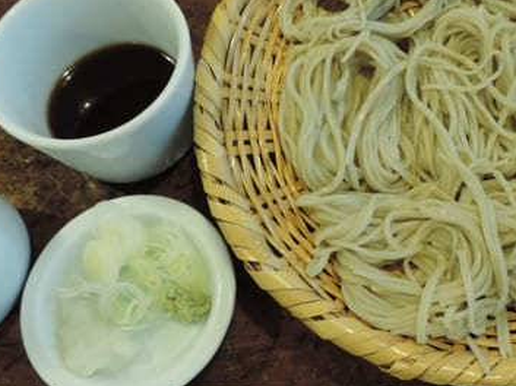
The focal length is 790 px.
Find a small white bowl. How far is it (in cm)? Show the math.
Pixel: (148, 367)
Edges: (35, 367), (225, 247)
Span in the image = sqrt((225 - 35)**2 + (367 - 247)**2) = 225 px
Real span ~ 8.7 cm
Distance = focal length * real span / span in the image = 790 * 8.7 / 225 = 30.5 cm
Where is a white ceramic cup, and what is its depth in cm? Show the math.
Pixel: (67, 41)
Edges: (8, 10), (189, 144)
Span in the image = sqrt((189 - 8)**2 + (144 - 10)**2) = 225 px
Real span ~ 9.0 cm
Distance = focal length * real span / span in the image = 790 * 9.0 / 225 = 31.6 cm
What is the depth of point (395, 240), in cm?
32.7
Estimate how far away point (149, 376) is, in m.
0.304
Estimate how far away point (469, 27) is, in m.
0.357
